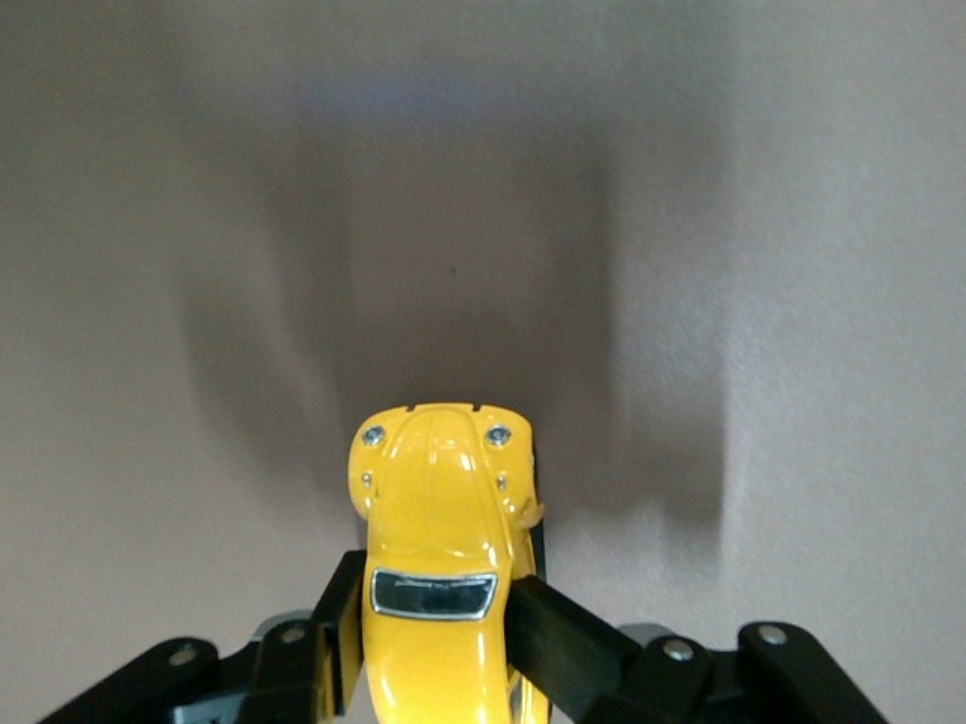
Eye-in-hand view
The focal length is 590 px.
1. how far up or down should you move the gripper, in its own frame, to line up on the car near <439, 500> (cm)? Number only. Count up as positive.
3.2
